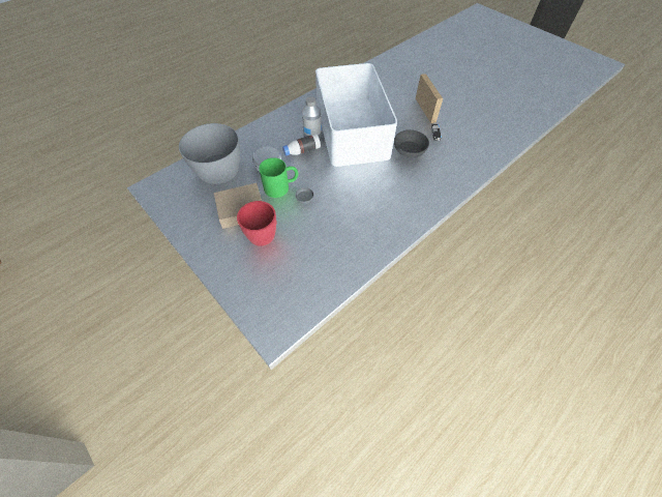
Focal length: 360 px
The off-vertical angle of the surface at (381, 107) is 0°.
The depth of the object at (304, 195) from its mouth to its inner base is 1 centimetre.
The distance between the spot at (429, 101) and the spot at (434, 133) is 11 centimetres.
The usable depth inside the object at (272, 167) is 8 centimetres.
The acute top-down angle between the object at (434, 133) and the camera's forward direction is 2°.
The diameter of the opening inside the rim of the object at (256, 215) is 9 centimetres.
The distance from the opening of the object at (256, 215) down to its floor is 8 centimetres.
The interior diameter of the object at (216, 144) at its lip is 16 centimetres.
